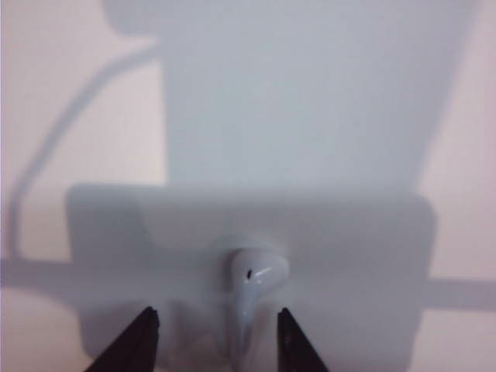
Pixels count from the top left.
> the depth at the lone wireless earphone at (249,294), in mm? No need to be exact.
About 107 mm.
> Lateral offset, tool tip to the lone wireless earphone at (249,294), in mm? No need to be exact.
Right by 8 mm.
